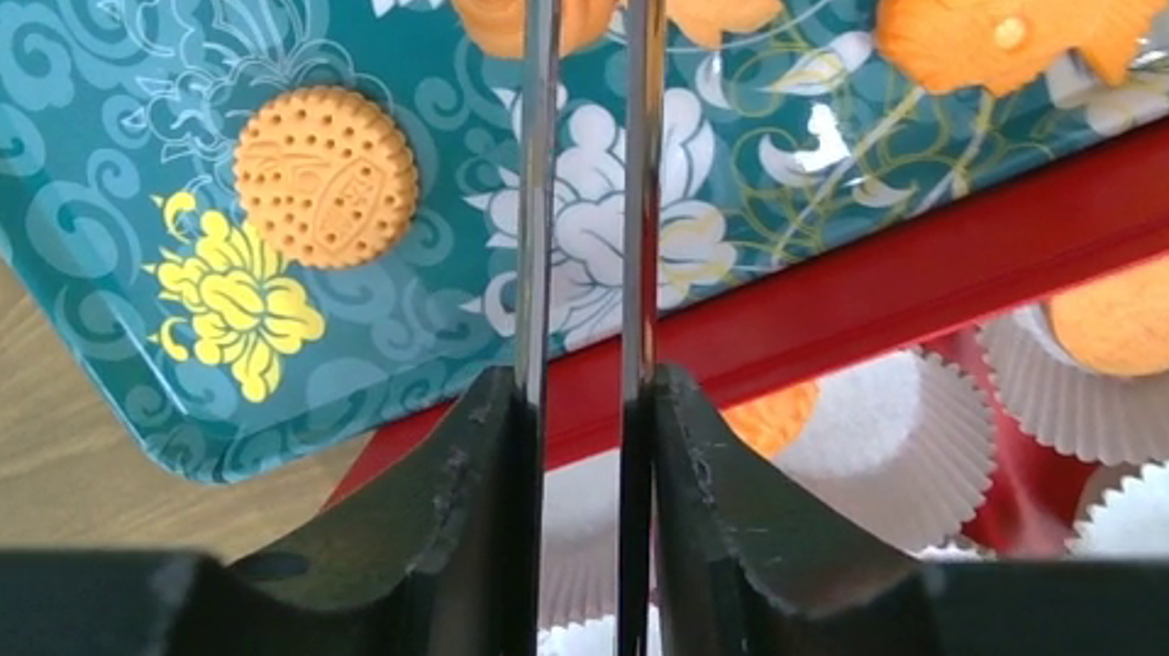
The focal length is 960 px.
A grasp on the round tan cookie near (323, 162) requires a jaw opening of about 4.8 centimetres.
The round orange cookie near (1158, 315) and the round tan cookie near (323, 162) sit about 20.5 centimetres from each other.
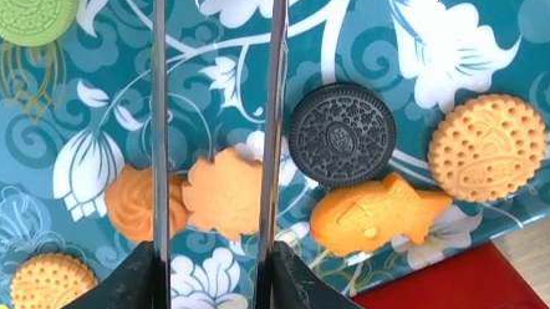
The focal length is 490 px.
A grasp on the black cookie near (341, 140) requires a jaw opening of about 4.5 centimetres.
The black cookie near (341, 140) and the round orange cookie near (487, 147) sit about 6.2 centimetres from each other.
